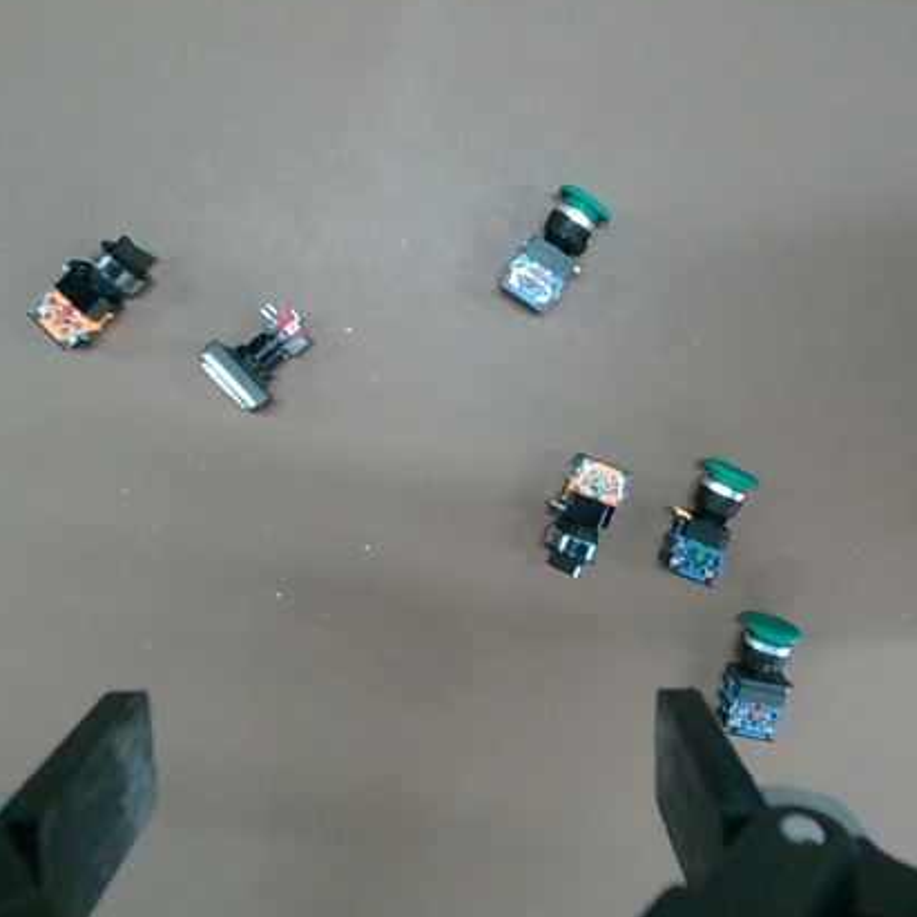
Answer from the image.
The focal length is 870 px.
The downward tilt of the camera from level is 82°.
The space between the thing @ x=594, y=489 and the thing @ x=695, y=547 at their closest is 0.04 m.
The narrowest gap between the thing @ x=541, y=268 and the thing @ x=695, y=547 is 0.15 m.
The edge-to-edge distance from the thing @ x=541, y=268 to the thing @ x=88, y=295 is 0.22 m.
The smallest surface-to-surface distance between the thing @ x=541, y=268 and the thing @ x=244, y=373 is 0.13 m.
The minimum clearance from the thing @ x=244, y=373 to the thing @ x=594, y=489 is 0.19 m.
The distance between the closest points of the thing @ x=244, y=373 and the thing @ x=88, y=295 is 0.06 m.
